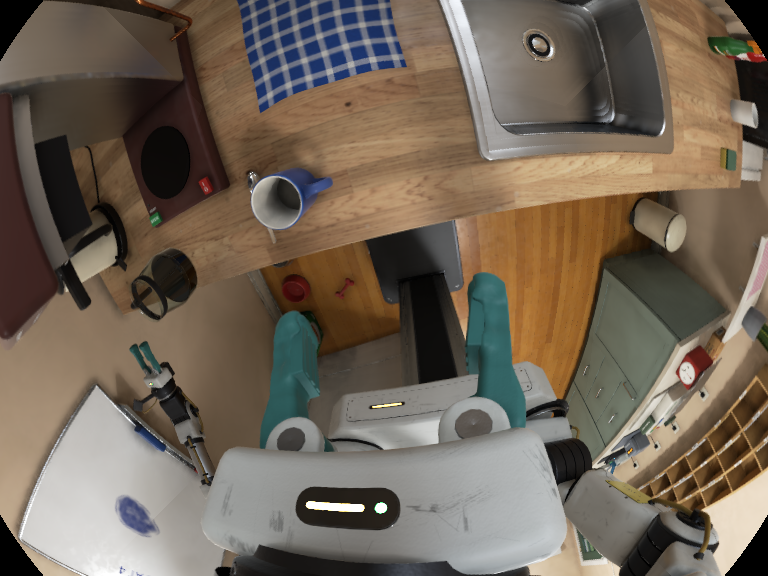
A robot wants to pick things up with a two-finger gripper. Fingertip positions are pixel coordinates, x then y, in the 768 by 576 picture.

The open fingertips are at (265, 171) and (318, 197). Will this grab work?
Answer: Yes

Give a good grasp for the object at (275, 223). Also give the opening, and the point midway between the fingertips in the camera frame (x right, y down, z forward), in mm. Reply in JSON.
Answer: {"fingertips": [[269, 170], [308, 215]], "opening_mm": 90, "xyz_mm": [-137, -136, 354]}

